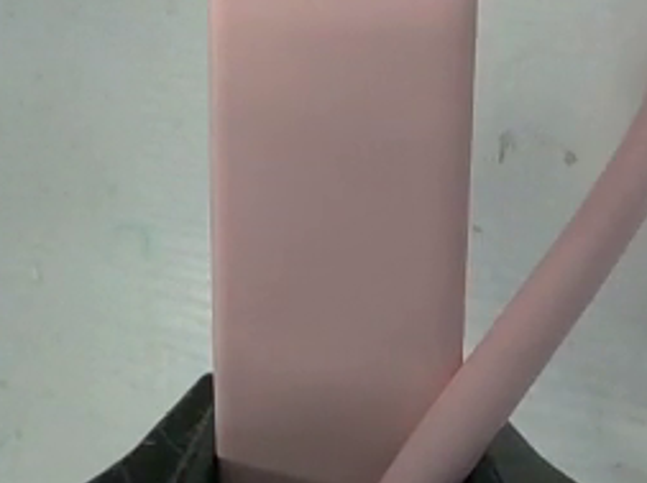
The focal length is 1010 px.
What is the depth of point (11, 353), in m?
0.30
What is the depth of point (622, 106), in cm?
21.7
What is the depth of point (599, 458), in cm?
22.9
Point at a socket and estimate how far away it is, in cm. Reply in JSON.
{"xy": [343, 111], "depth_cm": 10.0}
